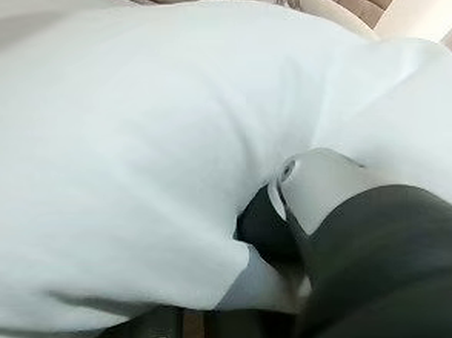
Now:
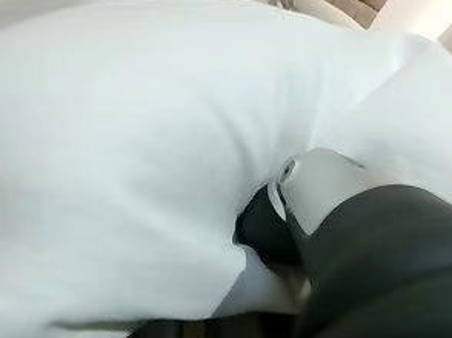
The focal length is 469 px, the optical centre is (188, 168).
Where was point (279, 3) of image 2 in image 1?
[285, 3]
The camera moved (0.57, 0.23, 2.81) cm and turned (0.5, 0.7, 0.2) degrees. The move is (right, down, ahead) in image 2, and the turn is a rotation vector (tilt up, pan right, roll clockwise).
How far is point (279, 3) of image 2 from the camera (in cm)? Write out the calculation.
Match in image 1: (285, 3)
Lens distortion: small
With the camera's turn undone = (285, 3) rotated by (-0.5, -0.7, -0.2) degrees = (278, 8)
Shift in y = 8 - 3 = 5 px, too small to triangulate
Estimated depth ≈ 105.6 cm
